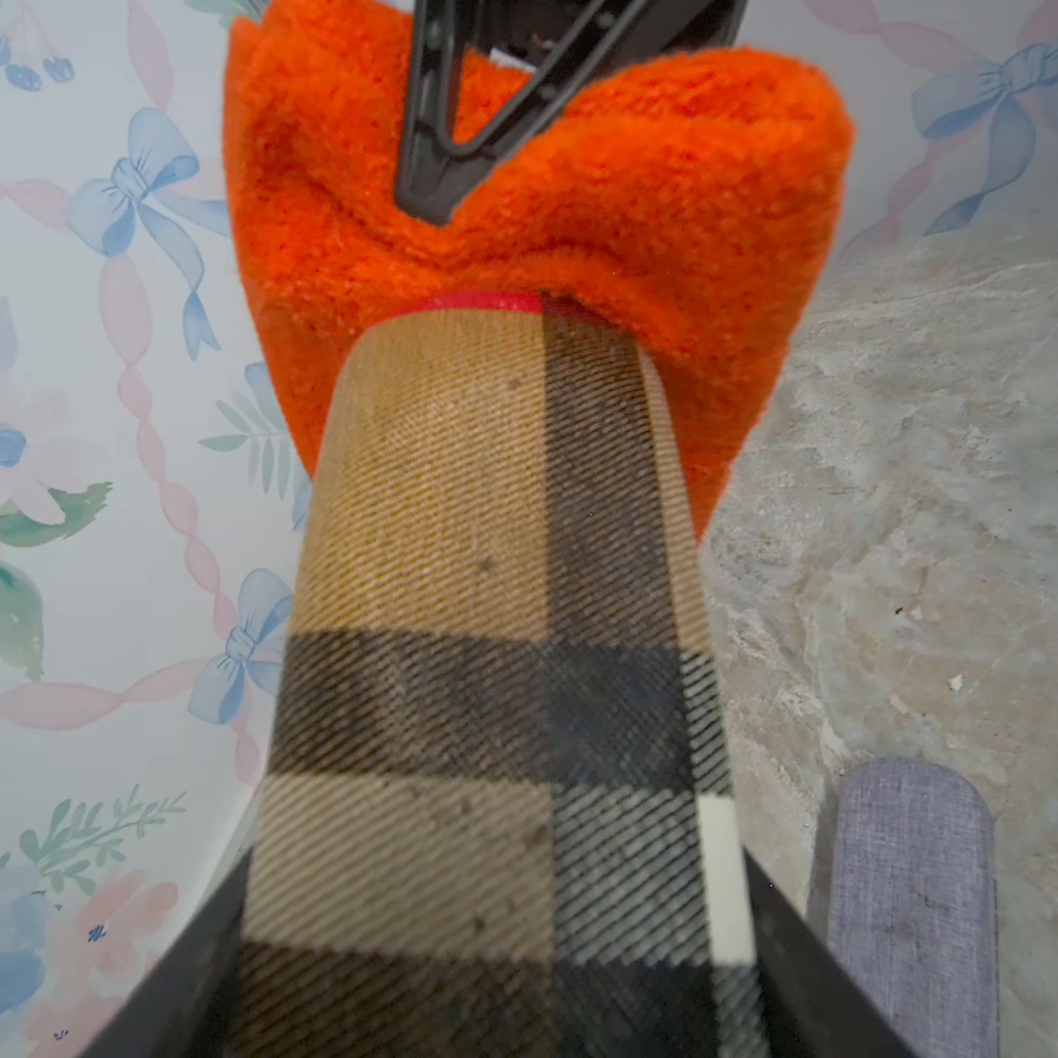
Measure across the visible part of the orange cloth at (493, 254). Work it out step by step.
Physical size: about 10.8 cm
Endpoints: (228, 206), (803, 310)
Size in the image = sqrt((803 - 228)^2 + (310 - 206)^2) = 584 px
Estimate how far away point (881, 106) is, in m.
0.536
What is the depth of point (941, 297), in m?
0.499
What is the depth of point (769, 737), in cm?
38.4
